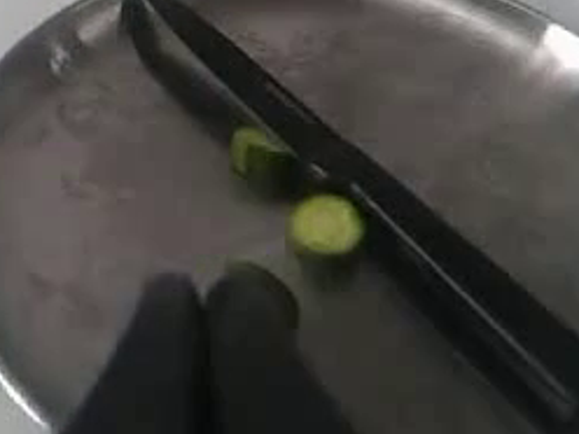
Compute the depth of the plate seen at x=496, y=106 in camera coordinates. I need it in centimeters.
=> About 42.9 cm.
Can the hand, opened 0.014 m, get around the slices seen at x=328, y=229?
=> No
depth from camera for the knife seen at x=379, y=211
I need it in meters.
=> About 0.368 m from the camera.
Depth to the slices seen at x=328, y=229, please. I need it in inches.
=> Somewhere near 14.4 in.
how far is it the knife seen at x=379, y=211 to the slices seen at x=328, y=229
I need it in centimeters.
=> I'd say 1.8 cm.
